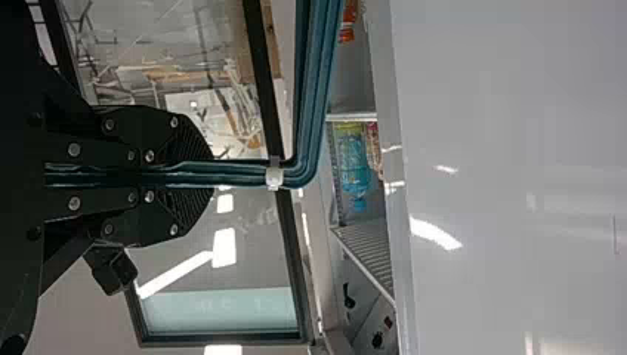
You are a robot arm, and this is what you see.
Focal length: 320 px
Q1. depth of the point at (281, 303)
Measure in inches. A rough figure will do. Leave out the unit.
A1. 32

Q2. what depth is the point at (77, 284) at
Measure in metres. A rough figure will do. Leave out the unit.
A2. 1.19

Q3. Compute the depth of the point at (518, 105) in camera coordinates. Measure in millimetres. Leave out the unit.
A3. 281

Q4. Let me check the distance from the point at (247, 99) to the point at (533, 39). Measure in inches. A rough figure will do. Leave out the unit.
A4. 22

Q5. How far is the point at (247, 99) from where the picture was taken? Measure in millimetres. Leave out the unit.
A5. 704

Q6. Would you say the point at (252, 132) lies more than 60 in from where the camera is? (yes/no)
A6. No

